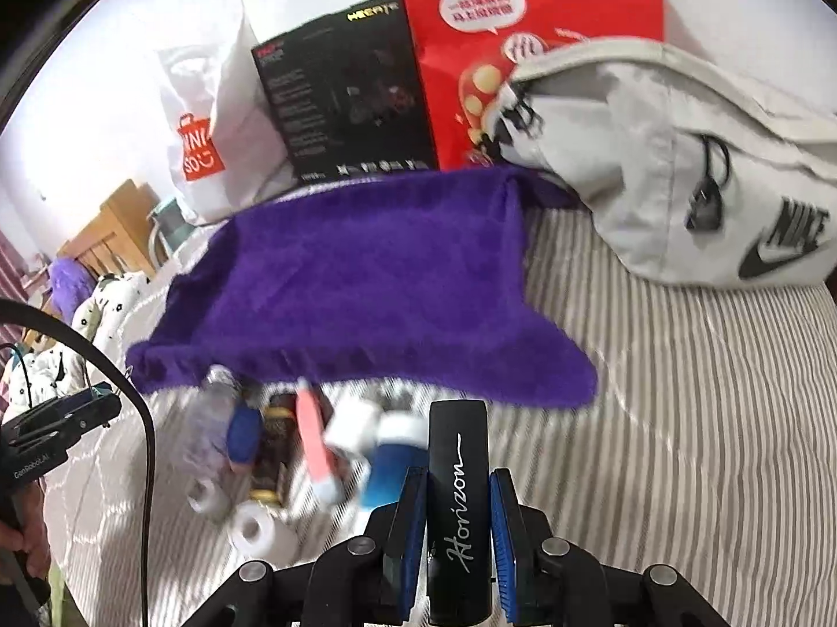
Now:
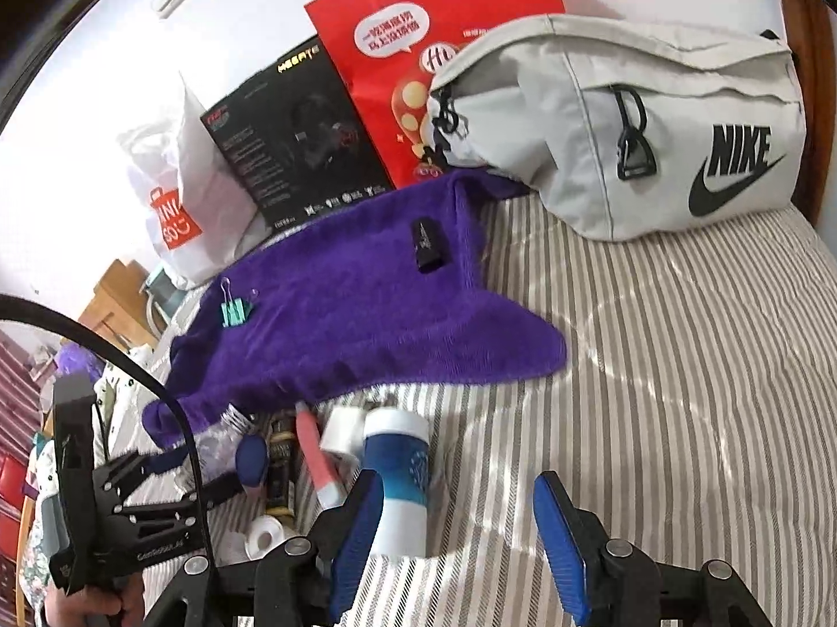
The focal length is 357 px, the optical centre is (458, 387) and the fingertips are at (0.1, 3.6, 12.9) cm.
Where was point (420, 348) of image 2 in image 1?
[449, 353]
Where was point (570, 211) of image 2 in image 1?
[623, 242]
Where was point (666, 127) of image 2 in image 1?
[741, 187]
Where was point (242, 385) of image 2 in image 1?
[241, 345]
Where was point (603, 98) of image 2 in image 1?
[692, 143]
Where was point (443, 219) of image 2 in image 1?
[489, 215]
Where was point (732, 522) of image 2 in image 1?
[717, 582]
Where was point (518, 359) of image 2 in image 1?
[549, 386]
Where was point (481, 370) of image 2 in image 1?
[509, 389]
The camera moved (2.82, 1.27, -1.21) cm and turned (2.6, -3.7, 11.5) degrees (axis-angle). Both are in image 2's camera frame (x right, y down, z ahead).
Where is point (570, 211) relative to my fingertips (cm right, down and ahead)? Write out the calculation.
Same point in image 1: (623, 242)
Lens distortion: too large to triangulate
Estimated depth ~ 24.0 cm
Right of the camera ~ 8.6 cm
Down from the camera ~ -13.5 cm
From the fingertips = (right, down, depth) - fingertips = (8.6, -13.5, 24.0) - (0.1, 3.6, 12.9) = (8.5, -17.1, 11.1) cm
Would closing now pinch that exact spot? no
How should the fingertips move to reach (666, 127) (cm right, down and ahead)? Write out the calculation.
Same point in image 1: (741, 187)
Lens distortion: too large to triangulate
Estimated depth ~ 15.4 cm
Right of the camera ~ 13.4 cm
Down from the camera ~ -16.8 cm
From the fingertips = (right, down, depth) - fingertips = (13.4, -16.8, 15.4) - (0.1, 3.6, 12.9) = (13.3, -20.4, 2.5) cm
Would closing now pinch that exact spot? no
